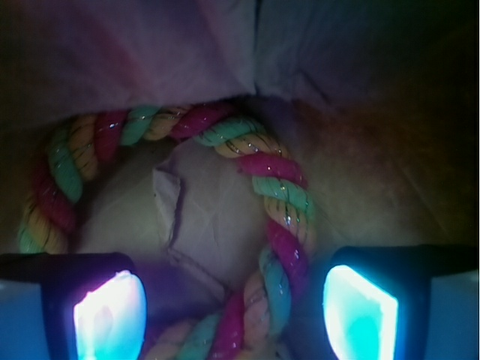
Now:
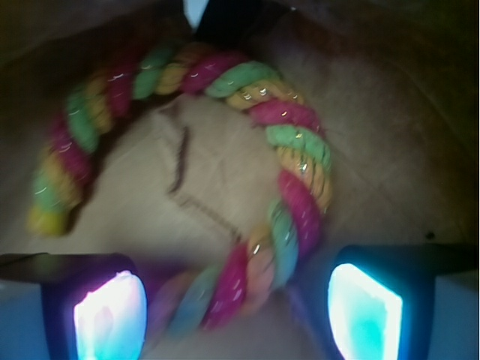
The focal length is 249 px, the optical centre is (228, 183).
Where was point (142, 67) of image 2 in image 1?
[133, 116]
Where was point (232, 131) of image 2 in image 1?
[226, 183]
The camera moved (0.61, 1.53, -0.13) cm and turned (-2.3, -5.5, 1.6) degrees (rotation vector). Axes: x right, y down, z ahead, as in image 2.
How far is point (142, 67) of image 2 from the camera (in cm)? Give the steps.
Match in image 1: (133, 116)
Lens distortion: small
Without the rotation = (133, 116) rotated by (2.3, 5.5, -1.6) degrees = (157, 110)
Shift in y = 110 - 67 = 43 px
Pixels from centre = 110 - 183 = -73 px
Depth = (focal length * move down - pixels from centre * move ahead) / shift = (249 * 1.53 - (-73) * (-0.13)) / 43 = (380.97 - 9.49) / 43 = 371.48 / 43 = 8.6 cm
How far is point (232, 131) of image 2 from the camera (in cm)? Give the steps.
Match in image 1: (226, 183)
Lens distortion: small
Without the rotation = (226, 183) rotated by (2.3, 5.5, -1.6) degrees = (250, 173)
Shift in y = 173 - 131 = 42 px
Pixels from centre = 173 - 183 = -10 px
Depth = (focal length * move down - pixels from centre * move ahead) / shift = (249 * 1.53 - (-10) * (-0.13)) / 42 = (380.97 - 1.3) / 42 = 379.67 / 42 = 9.0 cm
